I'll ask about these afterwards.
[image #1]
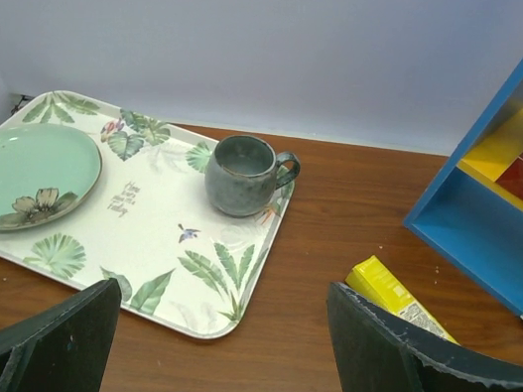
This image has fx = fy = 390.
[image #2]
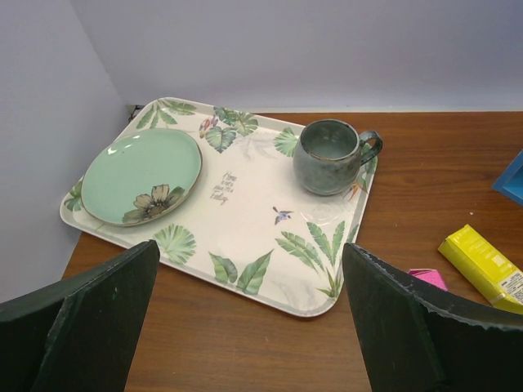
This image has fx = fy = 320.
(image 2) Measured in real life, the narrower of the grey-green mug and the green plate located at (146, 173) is the grey-green mug.
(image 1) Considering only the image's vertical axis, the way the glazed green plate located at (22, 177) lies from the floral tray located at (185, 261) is up.
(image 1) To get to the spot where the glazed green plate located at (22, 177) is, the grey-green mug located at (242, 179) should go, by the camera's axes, 30.4 cm left, 1.2 cm up and 5.6 cm forward.
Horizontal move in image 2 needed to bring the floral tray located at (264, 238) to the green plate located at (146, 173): left.
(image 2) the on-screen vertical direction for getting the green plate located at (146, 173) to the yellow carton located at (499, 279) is down
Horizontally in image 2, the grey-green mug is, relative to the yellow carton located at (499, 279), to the left.
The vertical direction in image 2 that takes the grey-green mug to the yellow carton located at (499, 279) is down.
